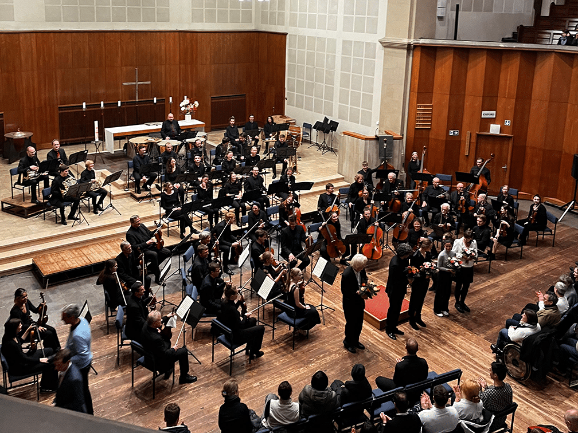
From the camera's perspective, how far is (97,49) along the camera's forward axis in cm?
1995

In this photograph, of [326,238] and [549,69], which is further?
[549,69]

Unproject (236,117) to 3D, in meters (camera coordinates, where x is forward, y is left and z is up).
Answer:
(23.75, 2.10, 3.95)

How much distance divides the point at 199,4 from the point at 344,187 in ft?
30.3

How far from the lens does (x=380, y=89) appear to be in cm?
1836

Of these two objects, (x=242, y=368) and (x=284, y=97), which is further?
(x=284, y=97)

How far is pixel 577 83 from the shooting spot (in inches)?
605

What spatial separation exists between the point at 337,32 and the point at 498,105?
596 cm

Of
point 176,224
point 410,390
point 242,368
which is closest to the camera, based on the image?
point 410,390

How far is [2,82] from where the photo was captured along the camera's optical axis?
60.1 ft

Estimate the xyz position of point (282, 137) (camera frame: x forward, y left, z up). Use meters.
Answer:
(18.47, 0.21, 2.47)

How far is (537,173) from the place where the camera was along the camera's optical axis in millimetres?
16859

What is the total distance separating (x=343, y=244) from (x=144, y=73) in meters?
12.5

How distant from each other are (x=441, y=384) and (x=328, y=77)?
15.0 metres

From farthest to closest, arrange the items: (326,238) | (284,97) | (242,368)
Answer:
(284,97) → (326,238) → (242,368)

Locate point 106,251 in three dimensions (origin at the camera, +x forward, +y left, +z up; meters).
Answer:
(12.24, 3.76, -0.73)

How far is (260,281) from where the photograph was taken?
9.05 meters

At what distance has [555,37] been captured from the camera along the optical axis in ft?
55.7

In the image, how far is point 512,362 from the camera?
8547mm

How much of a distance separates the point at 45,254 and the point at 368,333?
697cm

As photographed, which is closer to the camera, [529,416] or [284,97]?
[529,416]

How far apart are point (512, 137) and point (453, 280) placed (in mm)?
7963

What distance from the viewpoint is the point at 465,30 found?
1839 centimetres
